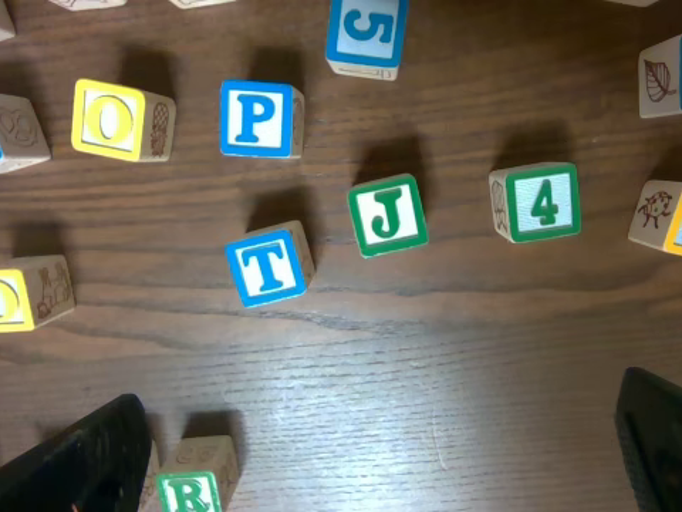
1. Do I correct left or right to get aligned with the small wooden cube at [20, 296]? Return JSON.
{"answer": "left"}
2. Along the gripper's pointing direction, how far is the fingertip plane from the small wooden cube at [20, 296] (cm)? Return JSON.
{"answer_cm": 10.9}
